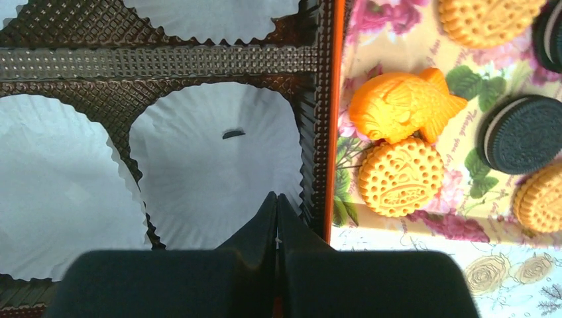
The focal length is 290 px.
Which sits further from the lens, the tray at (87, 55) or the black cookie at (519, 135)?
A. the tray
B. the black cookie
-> B.
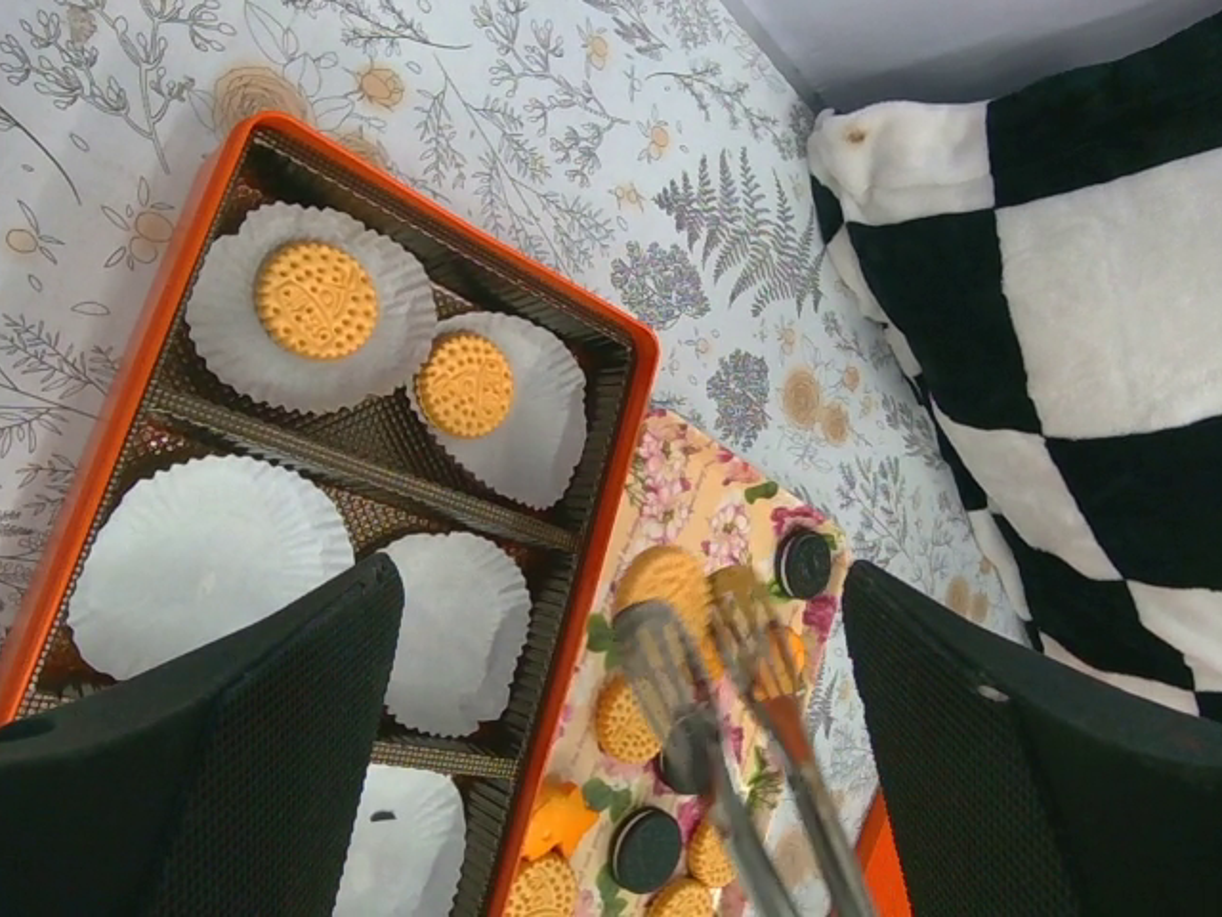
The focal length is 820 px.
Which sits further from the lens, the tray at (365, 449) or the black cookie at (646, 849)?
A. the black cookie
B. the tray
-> A.
